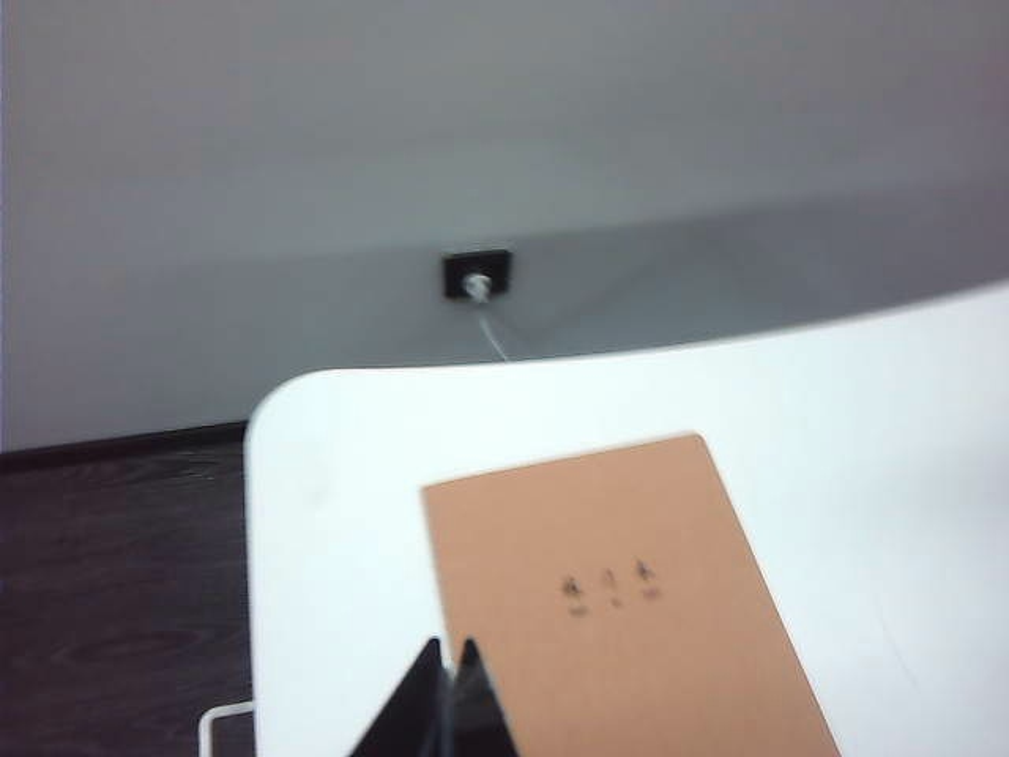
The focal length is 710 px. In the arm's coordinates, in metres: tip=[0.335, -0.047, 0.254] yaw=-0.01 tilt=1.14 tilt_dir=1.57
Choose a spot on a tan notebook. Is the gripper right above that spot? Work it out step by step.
Tan notebook: at (601, 574)
Spot straight below the gripper: below the picture
Error right in the picture ≈ 0.058 m
Error up in the picture ≈ 0.128 m
Picture right, in the arm's axes = (cos(yaw), sin(yaw)) = (cos(-0.01), sin(-0.01)) = (1.000, -0.010)
Picture up, in the arm's axes = (-sin(yaw), cos(yaw)) = (0.010, 1.000)
Move = error right × picture right + error up × picture up = 0.058 × (1.000, -0.010) + 0.128 × (0.010, 1.000) = (0.059, 0.127) m
Goal = tip + move = (0.335, -0.047) + (0.059, 0.127) = (0.394, 0.080) m
Distance to move = √(0.059² + 0.127²) = 0.140 m
Lined up (within 0.02 m)? 0.140 ≥ 0.02, so no
